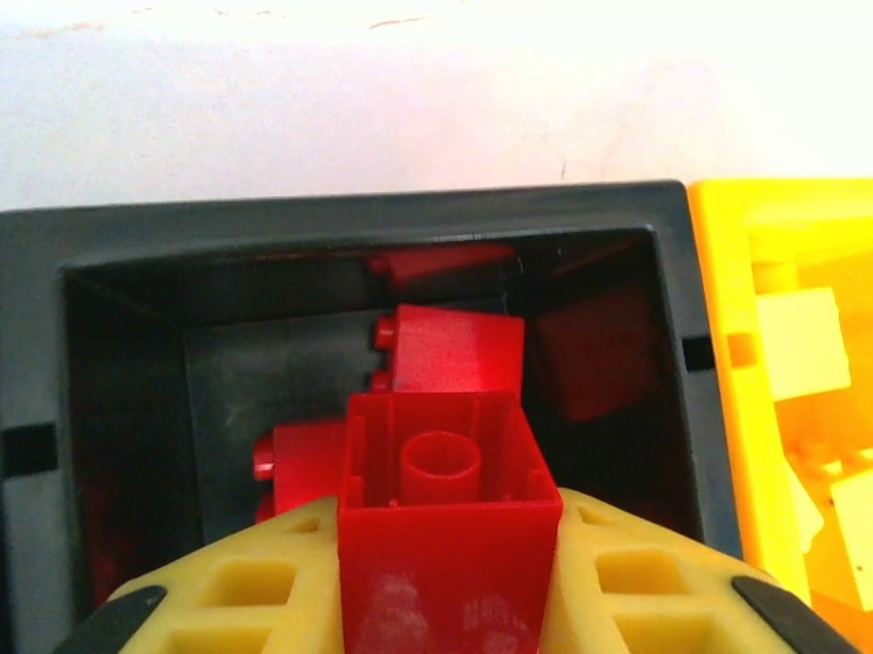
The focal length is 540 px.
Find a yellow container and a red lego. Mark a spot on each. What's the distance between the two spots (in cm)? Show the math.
Yellow container: at (786, 484), depth ≈ 10.4 cm
Red lego: at (450, 500), depth ≈ 7.8 cm
Offset in the image plane ≈ 6.6 cm
Depth offset = 10.4 - 7.8 = 2.6 cm
Distance = sqrt(offset in the image plane^2 + depth offset^2) = sqrt(6.6^2 + 2.6^2) = 7.1 cm
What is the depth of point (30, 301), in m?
0.08
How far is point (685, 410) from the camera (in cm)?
10.3
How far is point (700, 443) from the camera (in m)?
0.10
